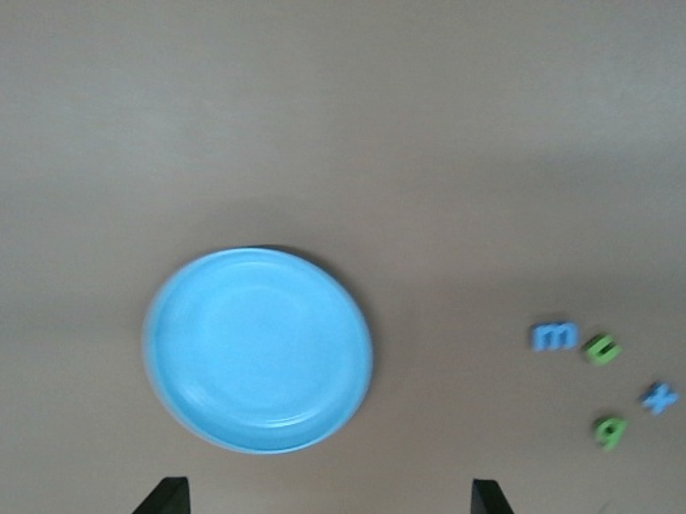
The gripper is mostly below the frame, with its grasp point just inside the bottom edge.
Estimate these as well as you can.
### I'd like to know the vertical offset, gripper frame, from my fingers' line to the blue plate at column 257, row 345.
11 mm up

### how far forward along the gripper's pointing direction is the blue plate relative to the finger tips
310 mm

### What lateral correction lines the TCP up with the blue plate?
87 mm left

